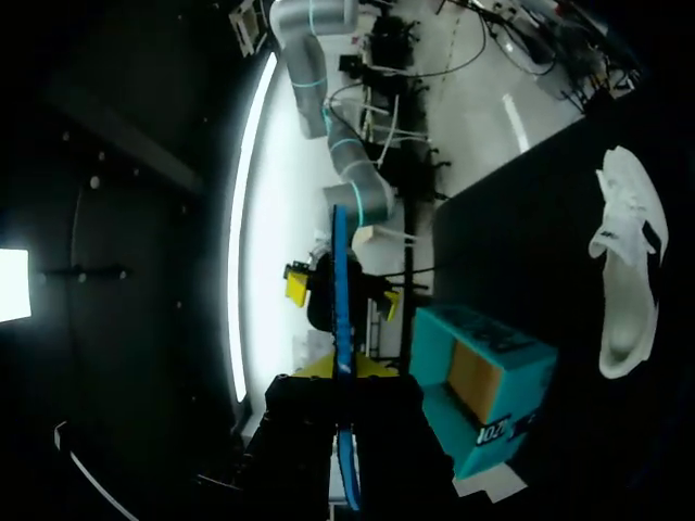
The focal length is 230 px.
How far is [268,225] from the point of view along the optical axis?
10.121 feet

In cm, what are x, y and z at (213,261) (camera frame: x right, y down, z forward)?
(-181.4, -8.1, 268.8)

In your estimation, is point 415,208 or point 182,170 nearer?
point 182,170

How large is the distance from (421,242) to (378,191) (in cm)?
256.5

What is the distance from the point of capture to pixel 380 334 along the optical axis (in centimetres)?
313.2

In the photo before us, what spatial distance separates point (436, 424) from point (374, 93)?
151.75 inches

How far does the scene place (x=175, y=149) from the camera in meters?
2.02

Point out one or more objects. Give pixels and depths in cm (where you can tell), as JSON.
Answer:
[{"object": "shoe", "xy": [628, 262]}, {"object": "dark blue insole", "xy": [340, 293]}, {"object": "shoebox", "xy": [478, 380], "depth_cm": 50.4}]

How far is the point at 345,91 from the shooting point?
3175 millimetres

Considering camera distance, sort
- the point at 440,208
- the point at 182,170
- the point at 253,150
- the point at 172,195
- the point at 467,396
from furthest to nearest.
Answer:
the point at 253,150
the point at 172,195
the point at 182,170
the point at 440,208
the point at 467,396

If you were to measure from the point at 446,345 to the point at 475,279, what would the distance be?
0.774ft

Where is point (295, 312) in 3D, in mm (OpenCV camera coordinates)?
(-739, 625, 3087)

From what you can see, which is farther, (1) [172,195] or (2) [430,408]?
(1) [172,195]

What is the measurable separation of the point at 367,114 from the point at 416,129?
77.1 centimetres

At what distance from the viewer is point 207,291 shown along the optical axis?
268.0cm

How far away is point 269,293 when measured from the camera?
3077mm

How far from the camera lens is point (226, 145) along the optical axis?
2.67m

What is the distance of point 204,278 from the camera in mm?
2672
